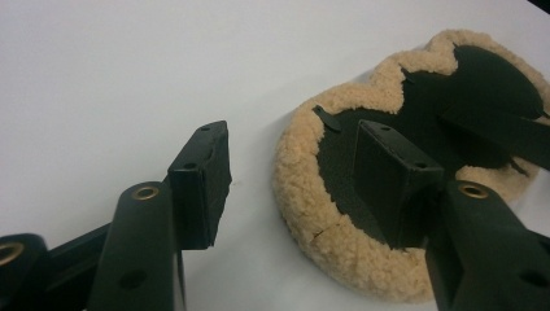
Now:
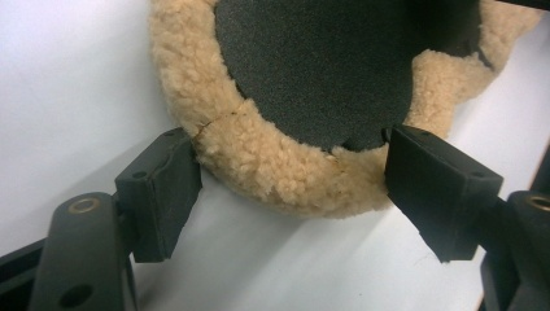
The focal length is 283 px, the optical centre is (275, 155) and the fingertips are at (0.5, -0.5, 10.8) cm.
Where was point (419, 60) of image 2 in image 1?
[461, 174]
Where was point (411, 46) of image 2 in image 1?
[452, 164]
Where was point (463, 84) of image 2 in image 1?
[503, 191]
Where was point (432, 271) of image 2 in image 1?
out of view
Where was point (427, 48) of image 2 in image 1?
[465, 164]
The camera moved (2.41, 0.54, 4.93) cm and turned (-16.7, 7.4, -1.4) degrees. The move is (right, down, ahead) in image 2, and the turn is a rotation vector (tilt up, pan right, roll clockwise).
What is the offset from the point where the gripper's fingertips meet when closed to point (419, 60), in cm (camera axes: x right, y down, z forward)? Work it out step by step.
Match in image 1: (461, 174)
Lens distortion: small
With the camera's turn undone = (461, 174) rotated by (16.7, -7.4, 1.4) degrees = (416, 96)
Parallax in y = 96 − 60 = 36 px
Pixels from centre = 96 − 155 = -59 px
Depth = (focal length × move down − pixels from centre × move ahead) / parallax = (283 × 0.54 − (-59) × 4.93) / 36 = (152.82 − (-290.87)) / 36 = 443.69 / 36 = 12.3 cm
Right of the camera = (x − centre x) × depth / focal length = (419 − 275) × 12.3 / 283 = 6.3 cm
Down from the camera = (y − centre y) × depth / focal length = (60 − 155) × 12.3 / 283 = -4.1 cm
Offset = (right, down, depth) − fingertips = (6.3, -4.1, 12.3) − (0.5, -0.5, 10.8) = (5.8, -3.6, 1.5) cm
Would closing now pinch that exact spot? no
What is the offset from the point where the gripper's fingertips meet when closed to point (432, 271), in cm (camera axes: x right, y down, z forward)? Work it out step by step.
Match in image 1: out of view, so can't triangulate
Estimated depth ≈ 13.7 cm
Right of the camera = (x − centre x) × depth / focal length = (432 − 275) × 13.7 / 283 = 7.6 cm
Down from the camera = (y − centre y) × depth / focal length = (271 − 155) × 13.7 / 283 = 5.6 cm
Offset = (right, down, depth) − fingertips = (7.6, 5.6, 13.7) − (0.5, -0.5, 10.8) = (7.1, 6.1, 2.9) cm
Would closing now pinch that exact spot? no
